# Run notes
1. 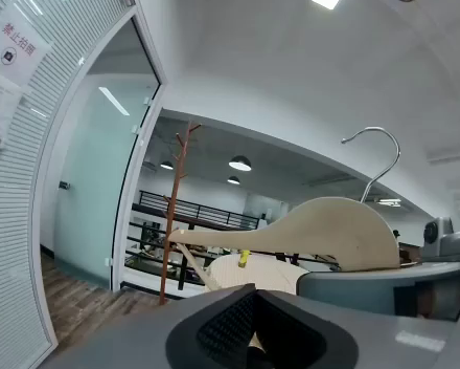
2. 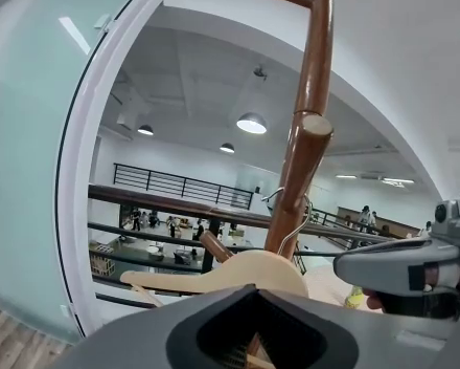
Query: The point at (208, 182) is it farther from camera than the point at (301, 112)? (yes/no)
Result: yes
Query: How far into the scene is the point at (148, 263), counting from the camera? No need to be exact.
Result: I'd estimate 0.9m.
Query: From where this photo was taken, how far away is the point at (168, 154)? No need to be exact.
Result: 6.9m, roughly.
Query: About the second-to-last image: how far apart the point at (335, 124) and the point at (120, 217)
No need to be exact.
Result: Roughly 3.1m.
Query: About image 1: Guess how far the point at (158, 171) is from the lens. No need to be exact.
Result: Estimated at 8.2m.
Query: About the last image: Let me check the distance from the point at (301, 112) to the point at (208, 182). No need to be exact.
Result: approx 7.1m
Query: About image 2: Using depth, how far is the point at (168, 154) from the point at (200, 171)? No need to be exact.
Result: 1.6m
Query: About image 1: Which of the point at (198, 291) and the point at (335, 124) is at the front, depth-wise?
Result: The point at (198, 291) is the nearer one.
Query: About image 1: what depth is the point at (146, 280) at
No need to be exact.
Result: It's roughly 1.7m from the lens.
